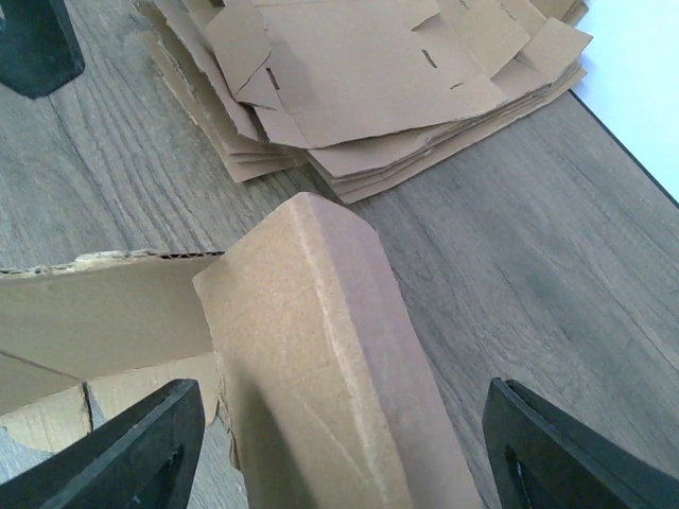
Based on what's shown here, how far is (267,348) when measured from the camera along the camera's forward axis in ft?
0.34

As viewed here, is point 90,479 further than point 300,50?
No

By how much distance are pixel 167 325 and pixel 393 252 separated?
0.21m

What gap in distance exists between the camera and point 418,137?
0.38m

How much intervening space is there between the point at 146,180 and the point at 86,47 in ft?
0.49

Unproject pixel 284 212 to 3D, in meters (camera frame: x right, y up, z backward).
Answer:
(-0.013, 0.010, -0.101)

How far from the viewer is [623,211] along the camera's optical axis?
445 mm

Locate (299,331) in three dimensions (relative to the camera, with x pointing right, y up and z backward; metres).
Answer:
(-0.009, -0.018, -0.098)

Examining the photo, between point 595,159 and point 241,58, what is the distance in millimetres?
399

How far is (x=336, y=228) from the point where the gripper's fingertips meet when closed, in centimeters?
4.4

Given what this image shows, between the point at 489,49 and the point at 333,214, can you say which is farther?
the point at 489,49

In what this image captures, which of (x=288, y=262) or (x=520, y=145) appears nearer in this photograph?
(x=288, y=262)

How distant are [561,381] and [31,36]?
15.56 inches

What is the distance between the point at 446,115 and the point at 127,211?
293 mm

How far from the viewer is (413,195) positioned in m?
0.39

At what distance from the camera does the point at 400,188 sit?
38.6 centimetres

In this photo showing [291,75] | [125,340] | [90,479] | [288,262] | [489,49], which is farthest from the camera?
[489,49]

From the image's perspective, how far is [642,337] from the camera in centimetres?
38.4

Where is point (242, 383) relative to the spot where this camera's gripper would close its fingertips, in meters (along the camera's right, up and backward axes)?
(-0.027, -0.001, -0.017)

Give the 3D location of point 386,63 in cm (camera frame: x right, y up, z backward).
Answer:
(5.1, 19.7, -42.4)

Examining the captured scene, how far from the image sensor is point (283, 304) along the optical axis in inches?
4.01

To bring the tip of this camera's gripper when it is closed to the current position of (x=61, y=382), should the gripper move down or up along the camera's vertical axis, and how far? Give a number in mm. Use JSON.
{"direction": "down", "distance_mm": 41}

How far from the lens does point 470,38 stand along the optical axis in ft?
1.49

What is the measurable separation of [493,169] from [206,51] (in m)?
0.30

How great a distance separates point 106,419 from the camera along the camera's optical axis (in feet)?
0.85

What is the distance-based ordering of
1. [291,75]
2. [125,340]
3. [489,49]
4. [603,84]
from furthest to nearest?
[603,84] → [489,49] → [291,75] → [125,340]

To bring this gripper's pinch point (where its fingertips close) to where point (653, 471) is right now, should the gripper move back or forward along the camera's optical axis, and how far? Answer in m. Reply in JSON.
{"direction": "back", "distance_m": 0.039}
